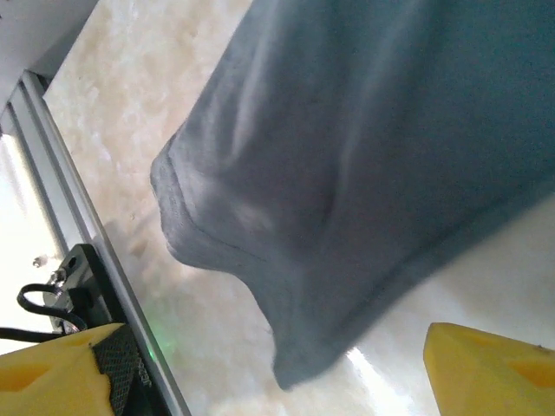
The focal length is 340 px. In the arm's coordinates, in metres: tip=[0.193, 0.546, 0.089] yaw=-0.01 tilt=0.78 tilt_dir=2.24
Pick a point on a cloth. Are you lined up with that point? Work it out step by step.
Cloth: at (359, 139)
Spot straight below the gripper: (360, 308)
Offset right in the picture ≈ 0.007 m
Offset up in the picture ≈ 0.072 m
Picture right, in the arm's axes = (cos(yaw), sin(yaw)) = (cos(-0.01), sin(-0.01)) = (1.000, -0.010)
Picture up, in the arm's axes = (-sin(yaw), cos(yaw)) = (0.010, 1.000)
Move = offset right × picture right + offset up × picture up = 0.007 × (1.000, -0.010) + 0.072 × (0.010, 1.000) = (0.008, 0.072) m
Target = tip + move = (0.193, 0.546) + (0.008, 0.072) = (0.201, 0.618) m
Distance to move = √(0.008² + 0.072²) = 0.072 m
Lined up (within 0.02 m)? 0.072 ≥ 0.02, so no
